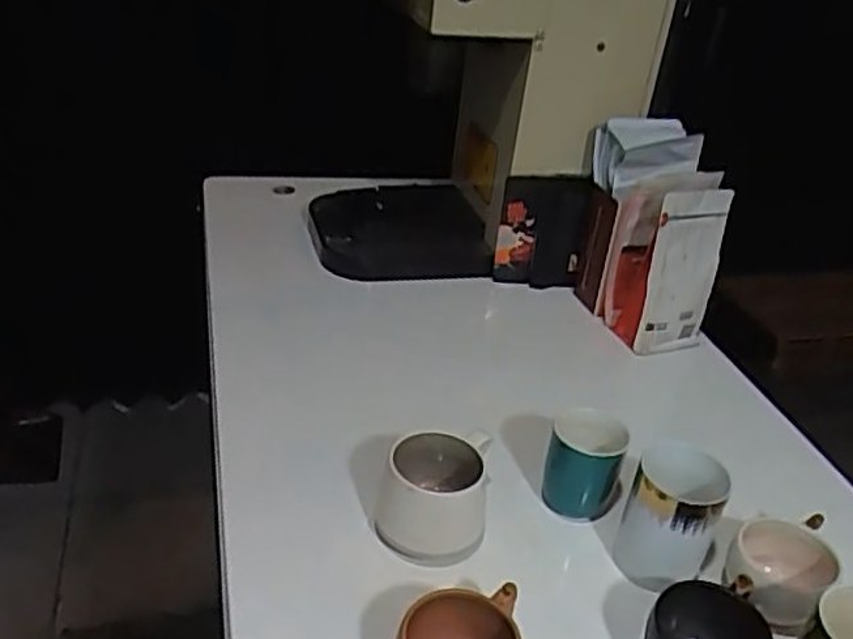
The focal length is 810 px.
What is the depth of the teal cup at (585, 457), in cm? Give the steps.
Endpoints: (594, 410), (573, 519)
Physical size ≈ 9.8 cm
Size in pixels = √((594 - 573)² + (519 - 410)²) = 111 px
Depth = focal length × physical size / size in pixels = 810 × 9.8 / 111 = 71.5 cm
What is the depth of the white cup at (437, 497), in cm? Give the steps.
Endpoints: (430, 430), (430, 565)
Physical size ≈ 11.2 cm
Size in pixels = 565 - 430 = 135 px
Depth = focal length × physical size / size in pixels = 810 × 11.2 / 135 = 67.2 cm
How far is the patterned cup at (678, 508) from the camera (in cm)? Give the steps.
Endpoints: (694, 447), (647, 589)
Physical size ≈ 11.9 cm
Size in pixels = √((694 - 647)² + (589 - 447)²) = 150 px
Depth = focal length × physical size / size in pixels = 810 × 11.9 / 150 = 64.3 cm
